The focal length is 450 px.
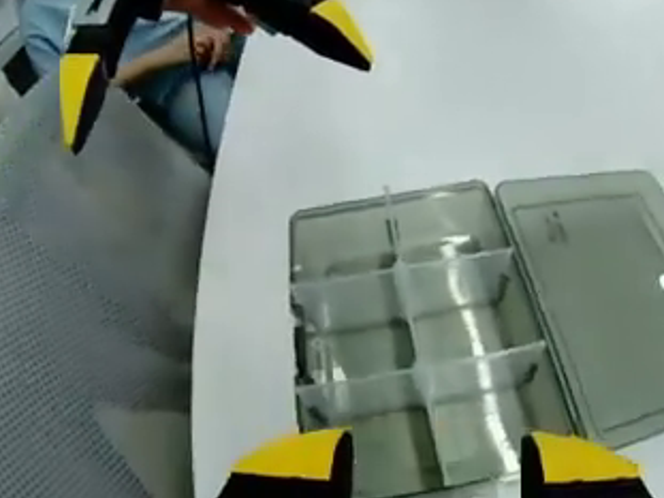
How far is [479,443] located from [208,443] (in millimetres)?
149

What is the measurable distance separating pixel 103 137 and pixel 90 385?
16.7cm

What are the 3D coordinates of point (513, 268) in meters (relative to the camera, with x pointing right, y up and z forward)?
(0.092, -0.010, 0.218)

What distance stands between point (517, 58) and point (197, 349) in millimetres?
392

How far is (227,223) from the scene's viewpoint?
13.20 inches

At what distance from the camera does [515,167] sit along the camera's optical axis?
311 mm

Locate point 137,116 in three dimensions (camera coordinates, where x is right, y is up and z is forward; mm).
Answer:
(-155, 98, 319)

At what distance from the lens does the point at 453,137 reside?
1.126 feet

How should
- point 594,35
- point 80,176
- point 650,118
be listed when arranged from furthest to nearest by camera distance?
point 594,35, point 650,118, point 80,176

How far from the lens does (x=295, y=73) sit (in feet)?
1.47

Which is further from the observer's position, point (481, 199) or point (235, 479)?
point (481, 199)

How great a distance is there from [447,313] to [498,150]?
148mm

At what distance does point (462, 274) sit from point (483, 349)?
0.150 ft

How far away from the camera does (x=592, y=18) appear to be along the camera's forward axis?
17.32 inches

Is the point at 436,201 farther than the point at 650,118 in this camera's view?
No

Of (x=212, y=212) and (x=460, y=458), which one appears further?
(x=212, y=212)

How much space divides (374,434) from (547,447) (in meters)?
0.14

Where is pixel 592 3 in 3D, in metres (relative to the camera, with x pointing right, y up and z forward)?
(0.331, 0.335, 0.465)

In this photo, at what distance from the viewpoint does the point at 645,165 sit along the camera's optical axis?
28.7cm

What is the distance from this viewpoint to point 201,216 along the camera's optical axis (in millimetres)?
360

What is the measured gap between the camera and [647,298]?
0.669ft

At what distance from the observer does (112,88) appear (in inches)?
11.76

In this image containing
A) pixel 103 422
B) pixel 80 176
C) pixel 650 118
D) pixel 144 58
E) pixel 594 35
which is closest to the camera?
pixel 103 422
